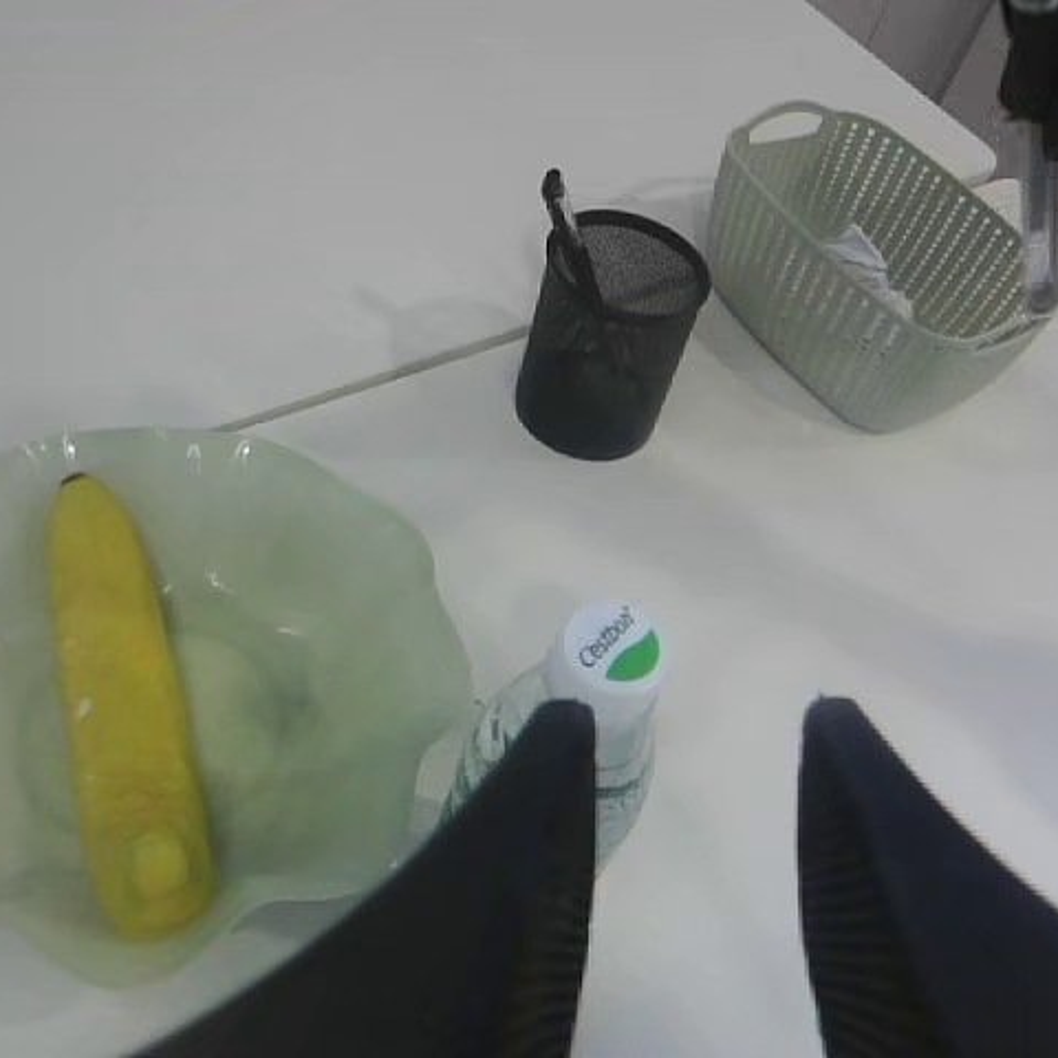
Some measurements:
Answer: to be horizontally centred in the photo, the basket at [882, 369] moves left.
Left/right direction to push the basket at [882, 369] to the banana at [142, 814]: left.
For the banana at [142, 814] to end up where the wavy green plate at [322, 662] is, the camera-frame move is 0.03 meters to the right, 0.04 meters up and 0.09 meters forward.
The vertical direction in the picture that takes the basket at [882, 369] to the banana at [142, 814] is down.
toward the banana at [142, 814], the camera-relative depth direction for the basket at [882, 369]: closer
